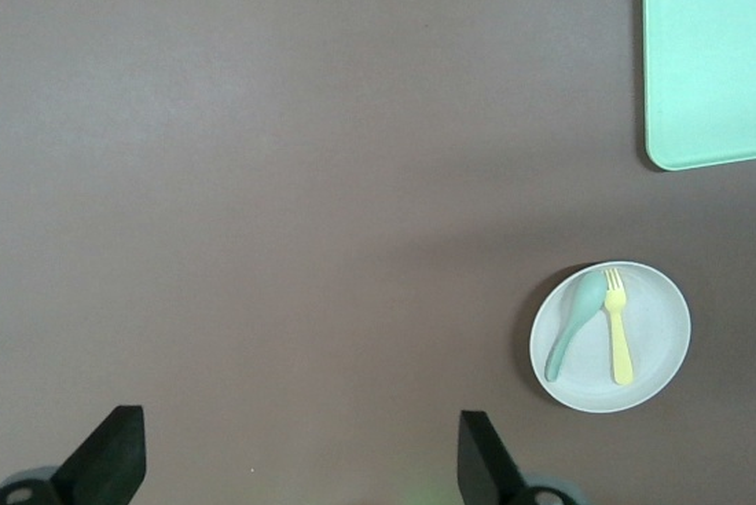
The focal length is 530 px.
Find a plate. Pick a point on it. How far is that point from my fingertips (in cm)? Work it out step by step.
Where the fingertips would meet: pixel (302, 441), depth ≈ 16.4 cm
Plate: pixel (659, 335), depth ≈ 66.8 cm
Ahead = object depth - fingertip depth = 66.8 - 16.4 = 50.4 cm
Right of the fingertips ≈ 41.9 cm
Down from the fingertips ≈ 5.8 cm
Straight-line distance = √(ahead² + right² + down²) = √(50.4² + 41.9² + 5.8²) = 65.8 cm
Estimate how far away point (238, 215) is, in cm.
63.6
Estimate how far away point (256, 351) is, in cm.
67.3
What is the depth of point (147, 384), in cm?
68.1
